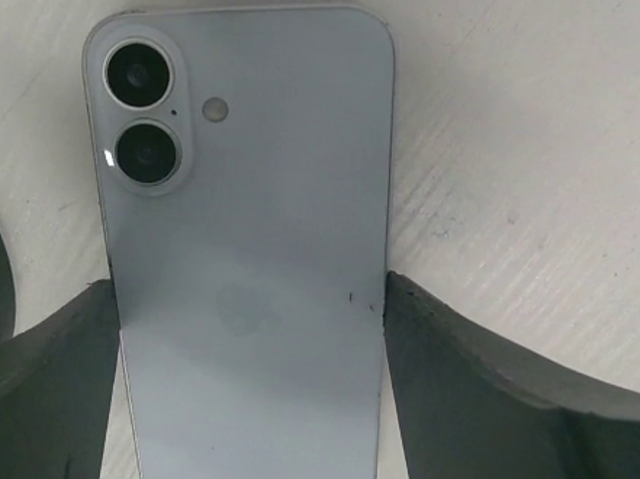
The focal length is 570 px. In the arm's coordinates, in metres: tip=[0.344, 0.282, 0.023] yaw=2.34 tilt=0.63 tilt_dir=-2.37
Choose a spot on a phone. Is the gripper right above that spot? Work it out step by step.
Phone: at (243, 304)
Going straight down, the gripper lands at: (253, 285)
Error right in the picture ≈ -0.003 m
Error up in the picture ≈ -0.006 m
Picture right, in the arm's axes = (cos(yaw), sin(yaw)) = (cos(2.34), sin(2.34)) = (-0.696, 0.718)
Picture up, in the arm's axes = (-sin(yaw), cos(yaw)) = (-0.718, -0.696)
Move = error right × picture right + error up × picture up = -0.003 × (-0.696, 0.718) + (-0.006) × (-0.718, -0.696) = (0.006, 0.002) m
Target = tip + move = (0.344, 0.282) + (0.006, 0.002) = (0.350, 0.284) m
Distance to move = √(0.006² + 0.002²) = 0.006 m
Lined up (within 0.02 m)? 0.006 < 0.02, so yes
